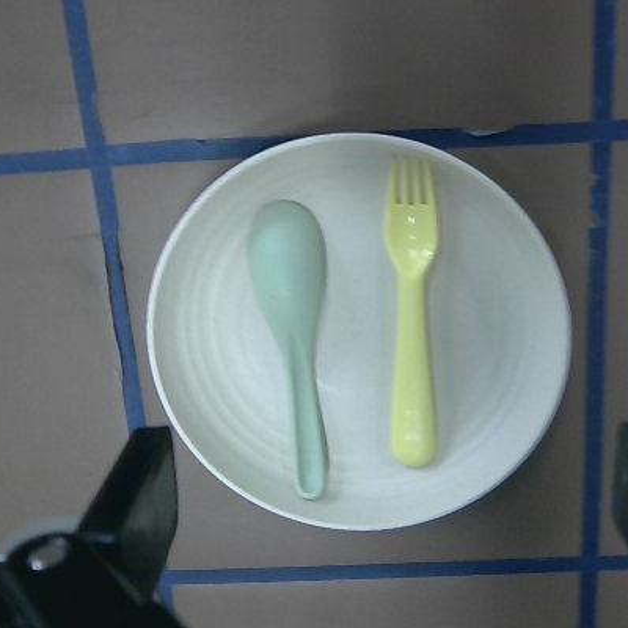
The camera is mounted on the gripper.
Prompt: Between saying the plate at x=496, y=291 is on the photo's right and saying it is on the photo's left, which is accurate, the first or the second?
Response: the first

Prompt: For someone facing the lens head-on, which arm, right or left, could reach the plate at x=496, y=291 without crossing their body?
Response: left

